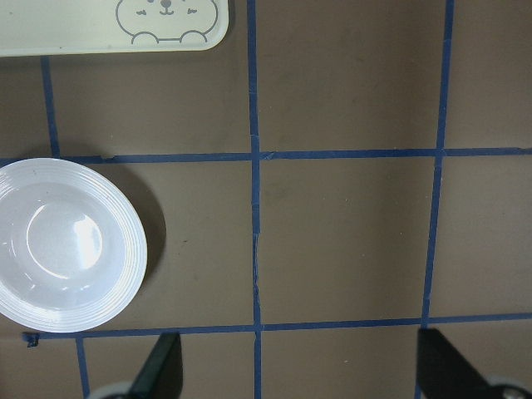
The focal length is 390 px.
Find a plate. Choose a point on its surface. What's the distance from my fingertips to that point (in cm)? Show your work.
Where the fingertips would meet: pixel (296, 338), depth ≈ 16.0 cm
Plate: pixel (124, 250), depth ≈ 48.0 cm
Forward = object depth - fingertip depth = 48.0 - 16.0 = 32.0 cm
Right of the fingertips ≈ -19.0 cm
Down from the fingertips ≈ 0.6 cm
Straight-line distance = sqrt(forward^2 + right^2 + down^2) = sqrt(32.0^2 + (-19.0)^2 + 0.6^2) = 37.2 cm
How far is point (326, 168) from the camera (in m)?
0.497
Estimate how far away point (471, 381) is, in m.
0.111
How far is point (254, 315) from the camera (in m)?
0.536
